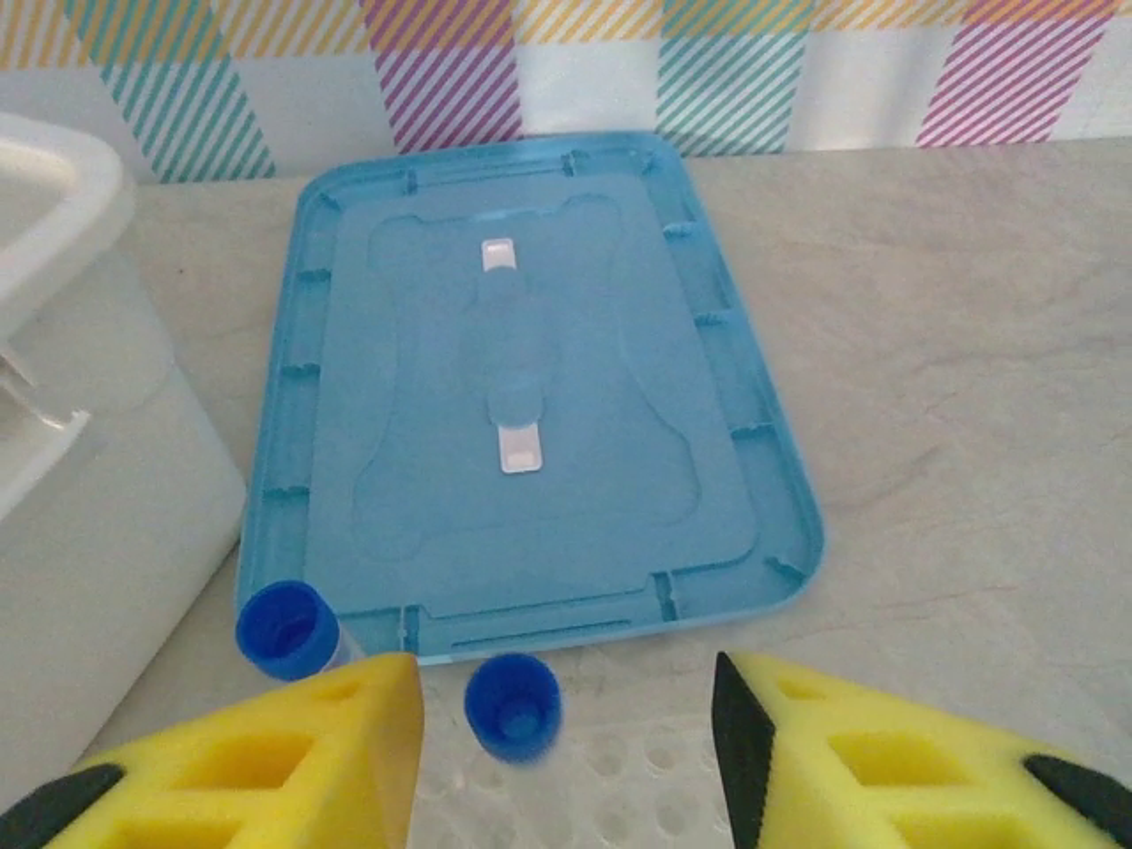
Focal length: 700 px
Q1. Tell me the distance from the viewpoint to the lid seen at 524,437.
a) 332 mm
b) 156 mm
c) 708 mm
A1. a

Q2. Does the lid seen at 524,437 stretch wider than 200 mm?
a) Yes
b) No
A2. a

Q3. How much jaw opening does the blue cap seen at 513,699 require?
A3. 15 mm.

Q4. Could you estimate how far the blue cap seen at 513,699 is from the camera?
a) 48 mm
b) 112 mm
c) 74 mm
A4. b

